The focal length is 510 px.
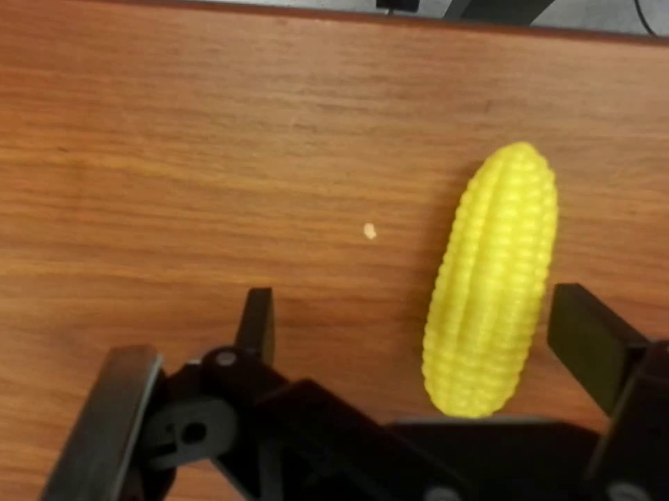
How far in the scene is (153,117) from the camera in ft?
0.63

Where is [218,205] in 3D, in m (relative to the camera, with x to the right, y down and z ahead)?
(-0.045, -0.017, 0.196)

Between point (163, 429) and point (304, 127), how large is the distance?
4.78 inches

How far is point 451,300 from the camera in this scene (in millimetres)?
174

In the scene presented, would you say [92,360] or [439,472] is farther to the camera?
[92,360]

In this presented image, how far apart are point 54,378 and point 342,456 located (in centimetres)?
17.0

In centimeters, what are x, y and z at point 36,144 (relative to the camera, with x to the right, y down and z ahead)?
(-11.4, -4.1, 19.4)

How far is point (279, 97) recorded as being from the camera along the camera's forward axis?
191 mm

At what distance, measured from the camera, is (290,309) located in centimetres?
19.9

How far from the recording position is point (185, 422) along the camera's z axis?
111mm

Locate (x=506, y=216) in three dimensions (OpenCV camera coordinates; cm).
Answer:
(5.5, -1.1, 16.5)

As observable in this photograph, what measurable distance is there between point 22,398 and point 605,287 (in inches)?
9.20

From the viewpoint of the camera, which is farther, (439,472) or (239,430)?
(239,430)

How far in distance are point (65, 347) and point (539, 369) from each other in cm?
18.7

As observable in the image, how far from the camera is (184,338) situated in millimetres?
201

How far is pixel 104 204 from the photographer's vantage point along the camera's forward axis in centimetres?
19.6

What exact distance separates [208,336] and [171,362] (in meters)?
0.02

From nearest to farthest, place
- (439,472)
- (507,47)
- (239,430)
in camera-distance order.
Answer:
(439,472), (239,430), (507,47)

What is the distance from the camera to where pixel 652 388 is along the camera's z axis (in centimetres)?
9.7

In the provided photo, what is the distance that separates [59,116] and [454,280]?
0.520ft

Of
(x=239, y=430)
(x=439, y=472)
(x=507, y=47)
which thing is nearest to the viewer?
(x=439, y=472)

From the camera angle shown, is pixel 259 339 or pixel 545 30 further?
pixel 545 30

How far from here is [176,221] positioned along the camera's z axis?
19.7cm
